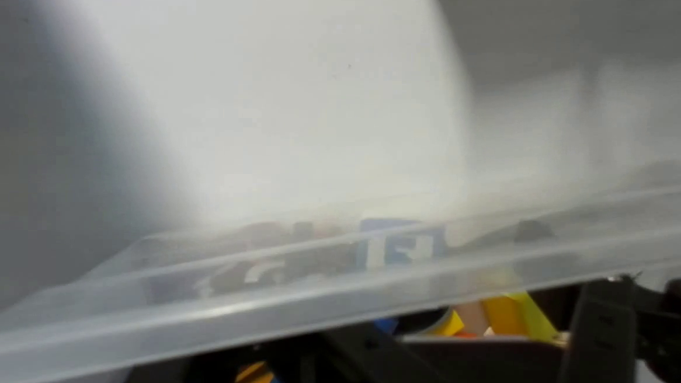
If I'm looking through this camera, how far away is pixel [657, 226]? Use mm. 198 millimeters
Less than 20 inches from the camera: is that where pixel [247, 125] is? yes
